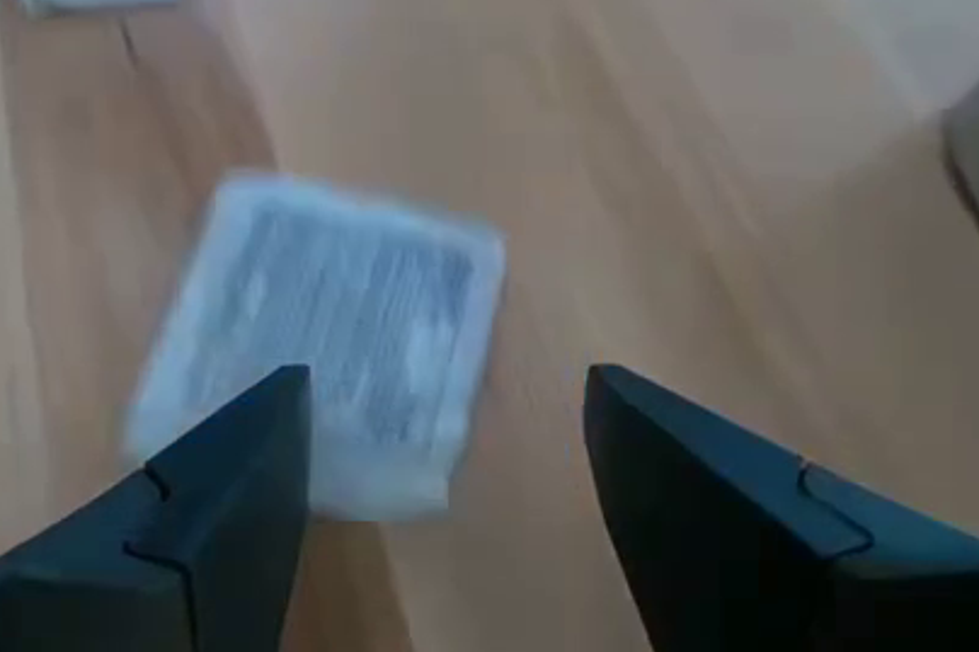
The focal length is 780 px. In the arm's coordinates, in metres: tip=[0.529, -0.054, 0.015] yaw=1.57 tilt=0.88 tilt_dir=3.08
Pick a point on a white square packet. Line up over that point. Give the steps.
White square packet: at (325, 338)
Spot straight below the gripper: (447, 427)
Error right in the picture ≈ -0.020 m
Error up in the picture ≈ 0.014 m
Picture right, in the arm's axes = (cos(yaw), sin(yaw)) = (cos(1.57), sin(1.57)) = (0.001, 1.000)
Picture up, in the arm's axes = (-sin(yaw), cos(yaw)) = (-1.000, 0.001)
Move = error right × picture right + error up × picture up = -0.020 × (0.001, 1.000) + 0.014 × (-1.000, 0.001) = (-0.014, -0.020) m
Target = tip + move = (0.529, -0.054) + (-0.014, -0.020) = (0.515, -0.074) m
Distance to move = √((-0.014)² + (-0.020)²) = 0.024 m
Already lined up (within 0.02 m)? 0.024 ≥ 0.02, so no
